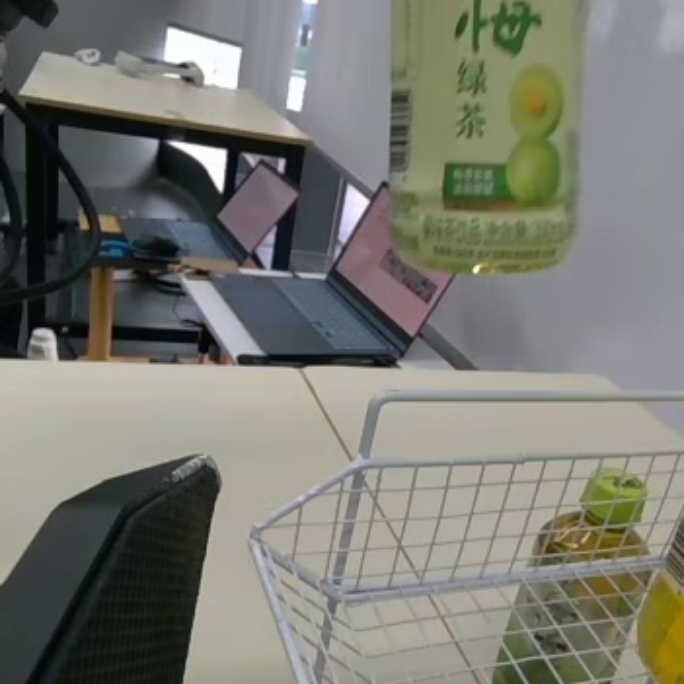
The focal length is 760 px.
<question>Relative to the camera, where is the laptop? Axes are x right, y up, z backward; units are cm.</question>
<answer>[-10.7, 14.3, -119.4]</answer>
